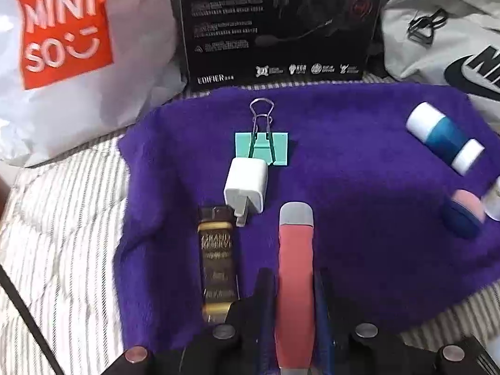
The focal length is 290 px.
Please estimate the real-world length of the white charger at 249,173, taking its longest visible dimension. 1.9 in
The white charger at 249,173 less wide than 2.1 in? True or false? true
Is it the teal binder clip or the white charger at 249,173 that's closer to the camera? the white charger
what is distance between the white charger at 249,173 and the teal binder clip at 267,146 1.6 in
